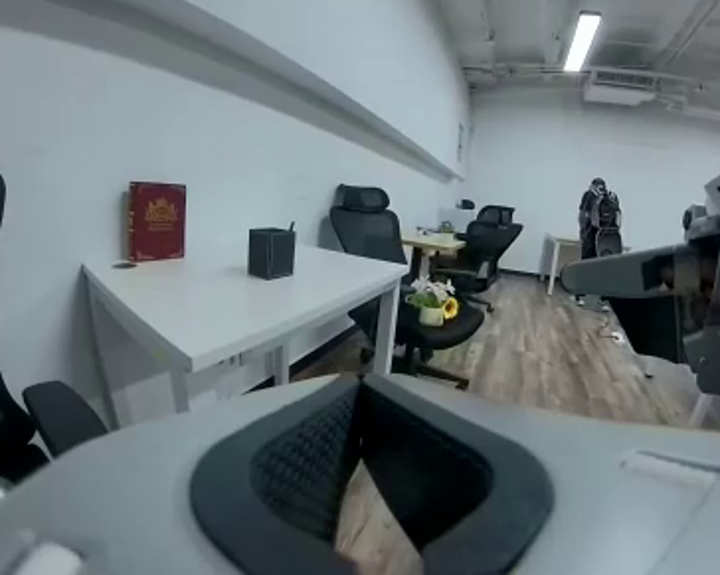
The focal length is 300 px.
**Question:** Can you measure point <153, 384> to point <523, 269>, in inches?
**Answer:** Best guess: 196.7 in.

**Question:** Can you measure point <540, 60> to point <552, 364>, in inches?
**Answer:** Best guess: 164.6 in.

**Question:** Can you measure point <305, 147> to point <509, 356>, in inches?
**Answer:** Best guess: 74.8 in.

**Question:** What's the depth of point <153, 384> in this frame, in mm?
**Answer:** Estimated at 876 mm.

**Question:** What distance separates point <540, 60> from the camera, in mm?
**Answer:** Looks like 3128 mm.

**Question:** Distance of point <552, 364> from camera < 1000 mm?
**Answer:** no

